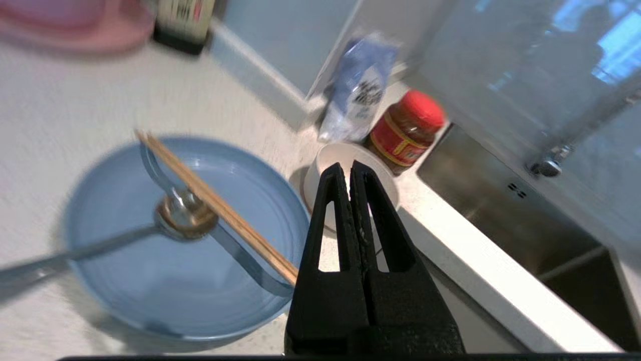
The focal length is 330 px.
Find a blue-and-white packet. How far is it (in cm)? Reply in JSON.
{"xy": [358, 92], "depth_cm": 46.3}
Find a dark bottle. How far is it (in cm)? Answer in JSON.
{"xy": [183, 22], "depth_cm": 45.2}
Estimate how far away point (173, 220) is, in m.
0.279
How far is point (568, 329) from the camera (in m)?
0.459
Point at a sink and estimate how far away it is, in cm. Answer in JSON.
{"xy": [505, 200], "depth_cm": 88.7}
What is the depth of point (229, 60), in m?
0.485
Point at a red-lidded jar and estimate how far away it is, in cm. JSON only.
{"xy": [408, 128], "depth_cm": 45.6}
